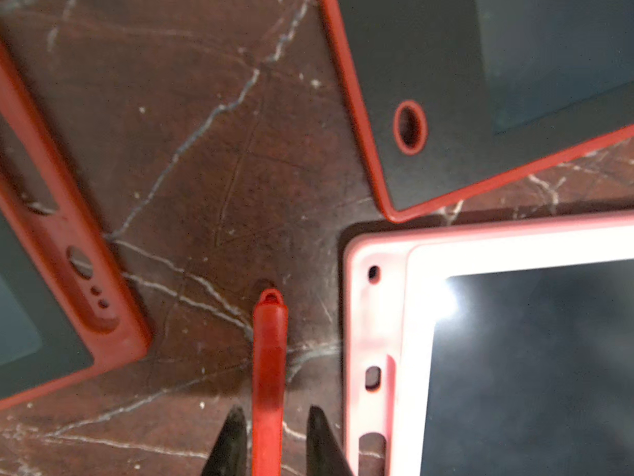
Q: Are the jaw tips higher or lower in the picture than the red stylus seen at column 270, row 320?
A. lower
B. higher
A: A
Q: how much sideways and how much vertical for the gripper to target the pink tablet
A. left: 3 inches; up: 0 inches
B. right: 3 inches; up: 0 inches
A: B
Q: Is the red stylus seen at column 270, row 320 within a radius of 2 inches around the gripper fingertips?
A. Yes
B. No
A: A
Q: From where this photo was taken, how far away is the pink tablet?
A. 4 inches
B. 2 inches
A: A
